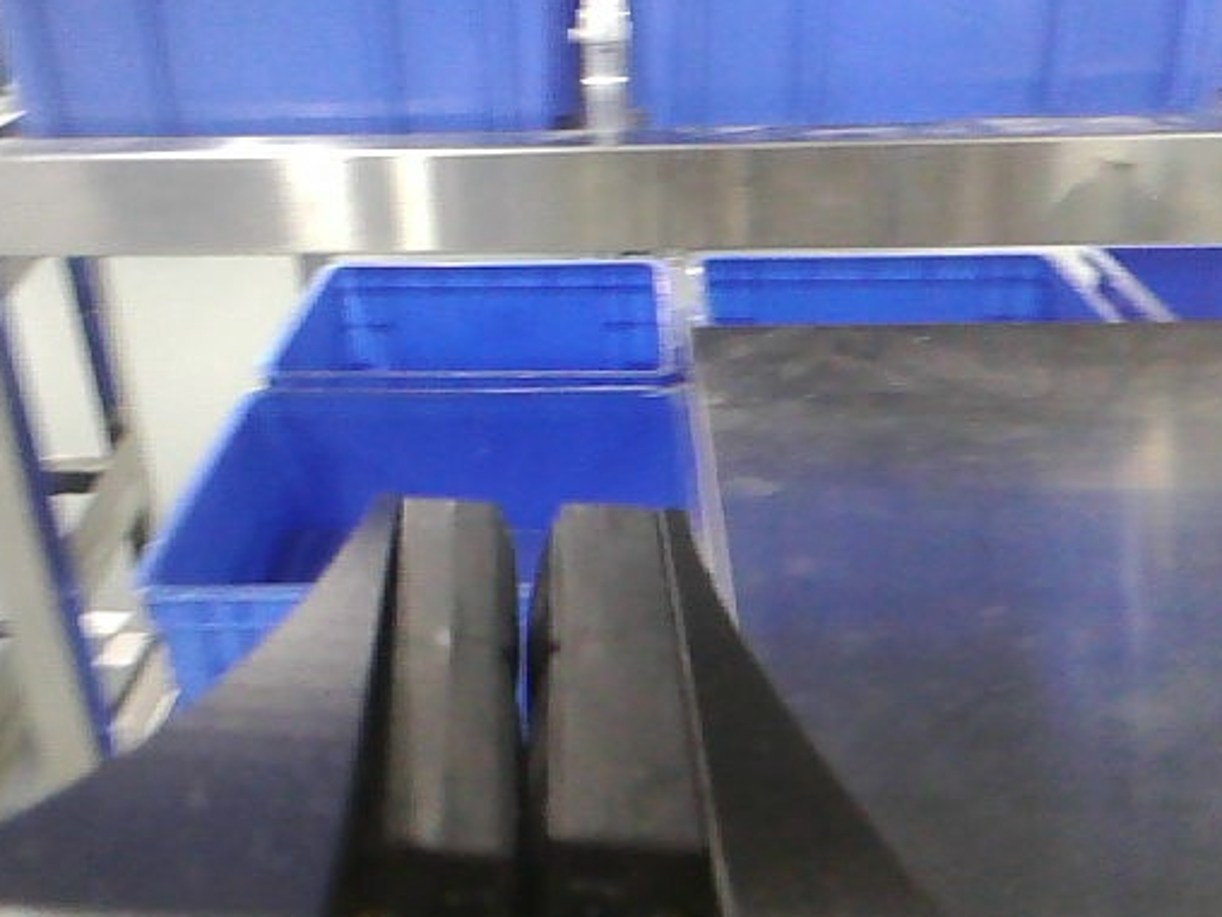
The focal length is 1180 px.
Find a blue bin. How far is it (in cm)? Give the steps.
Location: (299, 460)
Edge pixels: (140, 576), (661, 390)
Size in pixels = √((661 − 140)² + (576 − 390)²) = 553 px
Actual size ≈ 49.2 cm
Depth = focal length × actual size ÷ size in pixels = 1180 × 49.2 ÷ 553 = 105.0 cm
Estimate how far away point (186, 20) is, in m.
0.666
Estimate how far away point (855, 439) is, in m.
0.541
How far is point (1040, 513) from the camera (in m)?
0.477
